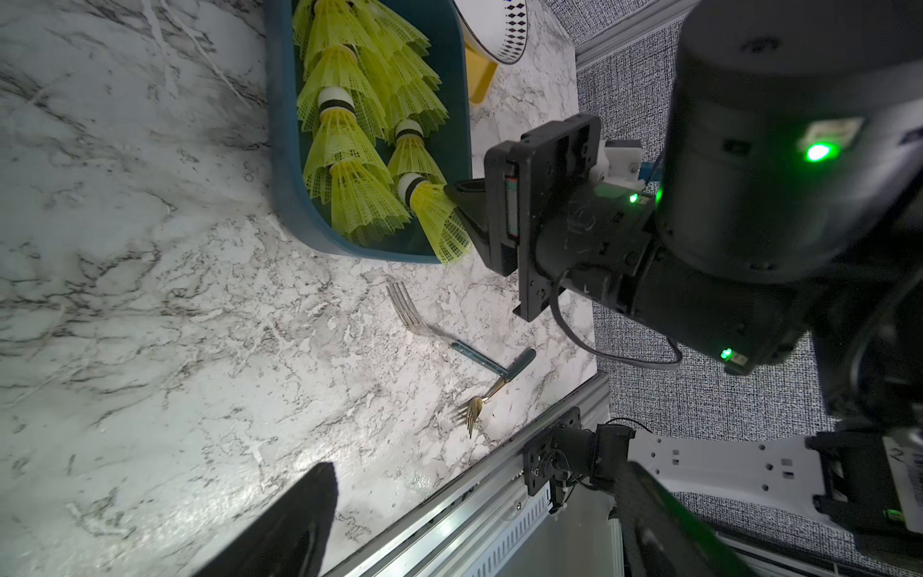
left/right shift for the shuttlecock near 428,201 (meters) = left: 0.031
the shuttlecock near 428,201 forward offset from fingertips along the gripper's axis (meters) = 0.178
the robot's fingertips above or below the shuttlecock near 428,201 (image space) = below
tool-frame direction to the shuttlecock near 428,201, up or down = up
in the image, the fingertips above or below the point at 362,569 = above
